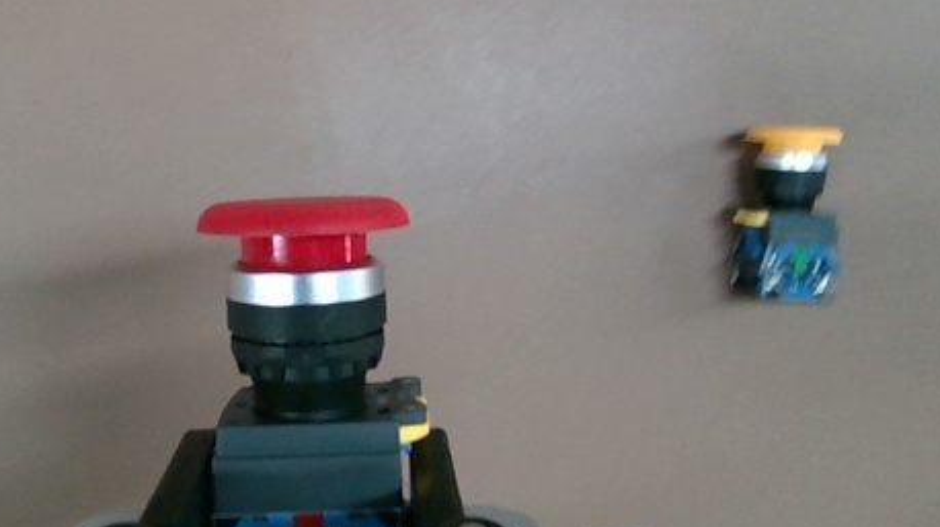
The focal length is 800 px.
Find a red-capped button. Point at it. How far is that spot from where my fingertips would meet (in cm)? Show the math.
Where the fingertips would meet: pixel (313, 470), depth ≈ 16.4 cm
Red-capped button: pixel (290, 234), depth ≈ 13.7 cm
Forward = object depth - fingertip depth = 13.7 - 16.4 = -2.7 cm
Right of the fingertips ≈ -0.2 cm
Down from the fingertips ≈ -5.1 cm
Straight-line distance = sqrt(forward^2 + right^2 + down^2) = sqrt((-2.7)^2 + (-0.2)^2 + (-5.1)^2) = 5.8 cm
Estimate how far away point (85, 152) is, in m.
0.345
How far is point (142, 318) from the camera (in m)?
0.348
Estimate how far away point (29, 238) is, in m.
0.344
